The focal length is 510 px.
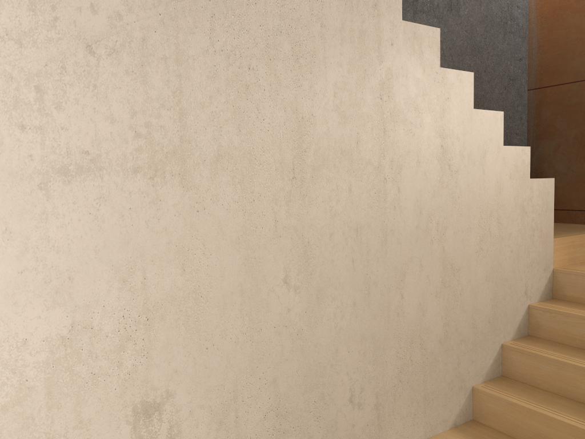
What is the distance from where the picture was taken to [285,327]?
1994 millimetres

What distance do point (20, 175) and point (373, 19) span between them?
152 centimetres

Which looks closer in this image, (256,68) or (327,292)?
(256,68)

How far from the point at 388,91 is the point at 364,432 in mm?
1514

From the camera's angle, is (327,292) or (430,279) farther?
(430,279)

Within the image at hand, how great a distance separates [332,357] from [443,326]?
693 millimetres

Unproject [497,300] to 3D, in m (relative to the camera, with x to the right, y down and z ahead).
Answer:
(1.11, 0.44, 2.75)

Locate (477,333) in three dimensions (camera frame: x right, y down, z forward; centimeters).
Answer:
(98, 60, 267)

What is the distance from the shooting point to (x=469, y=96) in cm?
253

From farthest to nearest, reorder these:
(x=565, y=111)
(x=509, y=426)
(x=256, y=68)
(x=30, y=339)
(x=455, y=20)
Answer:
1. (x=565, y=111)
2. (x=455, y=20)
3. (x=509, y=426)
4. (x=256, y=68)
5. (x=30, y=339)

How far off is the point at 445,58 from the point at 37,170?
297 cm

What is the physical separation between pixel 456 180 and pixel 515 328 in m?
0.98

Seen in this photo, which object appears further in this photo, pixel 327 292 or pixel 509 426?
pixel 509 426

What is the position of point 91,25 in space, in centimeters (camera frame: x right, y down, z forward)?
(-61, -59, 155)

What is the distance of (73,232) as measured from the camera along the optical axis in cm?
155

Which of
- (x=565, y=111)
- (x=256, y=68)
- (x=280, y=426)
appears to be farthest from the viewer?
(x=565, y=111)

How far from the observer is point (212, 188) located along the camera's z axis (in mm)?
1796

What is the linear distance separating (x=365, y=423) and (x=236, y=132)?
140 centimetres

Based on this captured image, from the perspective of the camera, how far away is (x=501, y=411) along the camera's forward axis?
2526mm

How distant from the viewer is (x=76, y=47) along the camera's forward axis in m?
1.53

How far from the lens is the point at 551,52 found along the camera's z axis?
156 inches

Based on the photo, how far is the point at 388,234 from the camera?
228 centimetres

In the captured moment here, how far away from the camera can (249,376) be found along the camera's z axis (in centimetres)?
192
